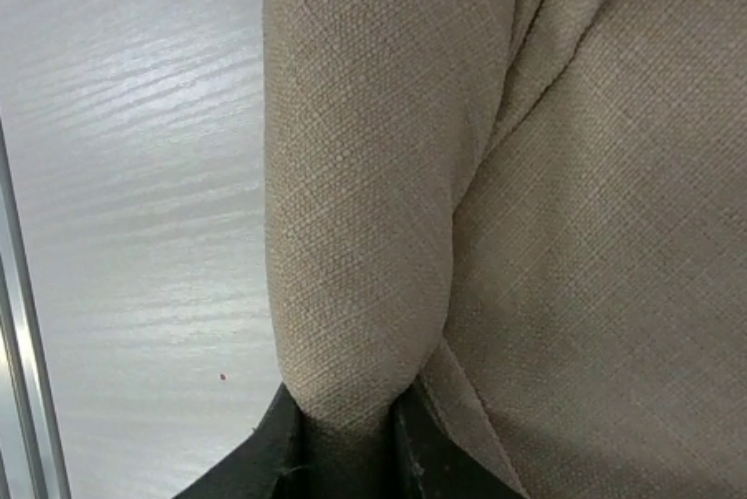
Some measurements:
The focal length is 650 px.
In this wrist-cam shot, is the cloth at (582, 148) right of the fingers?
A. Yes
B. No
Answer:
A.
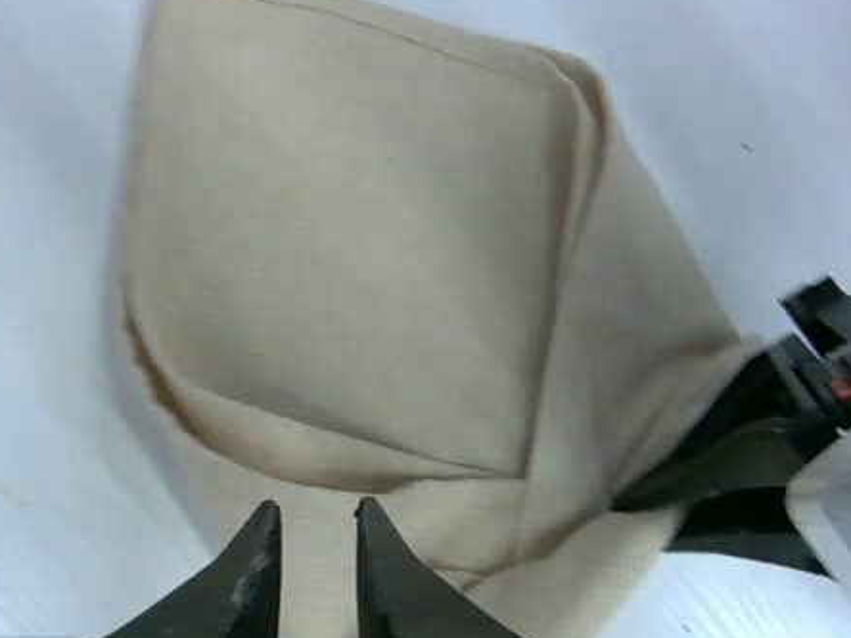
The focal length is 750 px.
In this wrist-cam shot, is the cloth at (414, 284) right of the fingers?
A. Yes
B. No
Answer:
A.
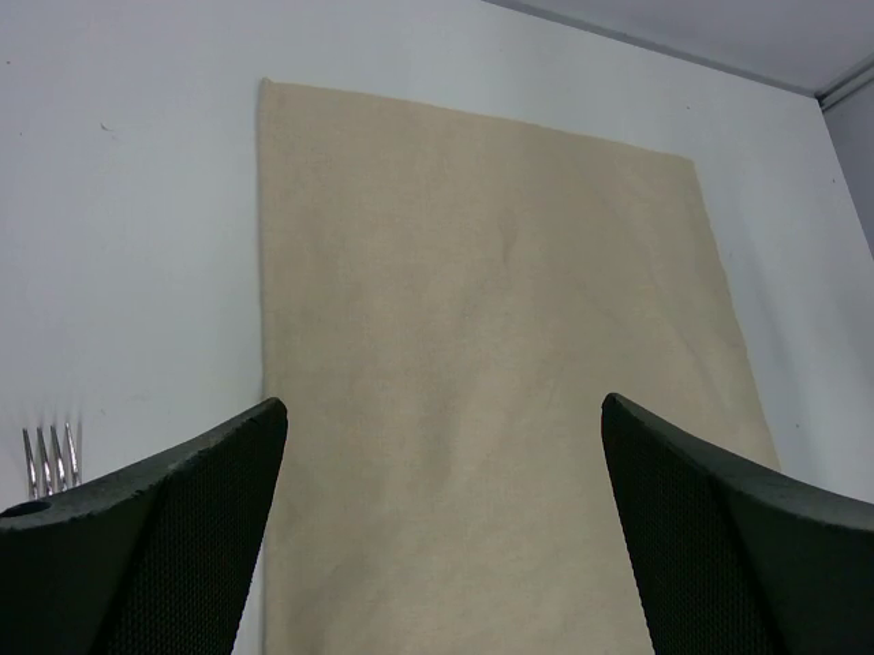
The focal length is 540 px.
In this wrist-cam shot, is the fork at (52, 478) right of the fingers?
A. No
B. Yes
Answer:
A.
